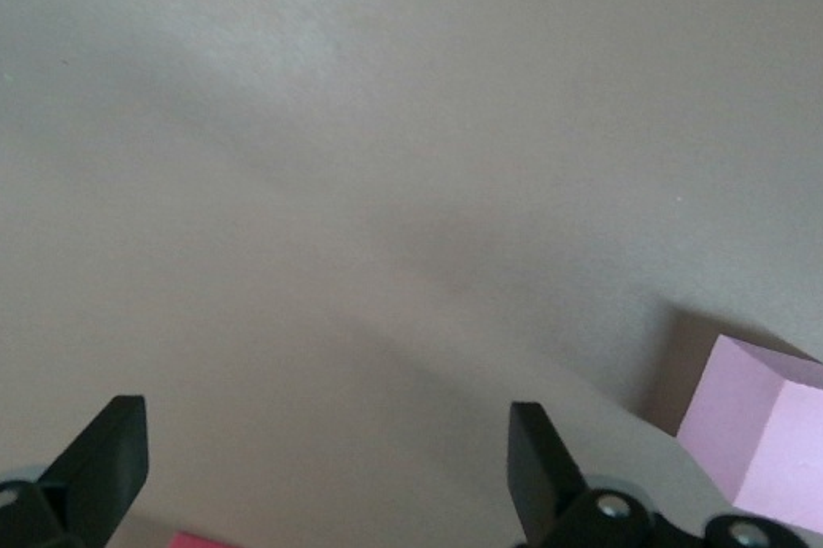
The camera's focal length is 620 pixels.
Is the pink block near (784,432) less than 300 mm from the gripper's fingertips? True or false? True
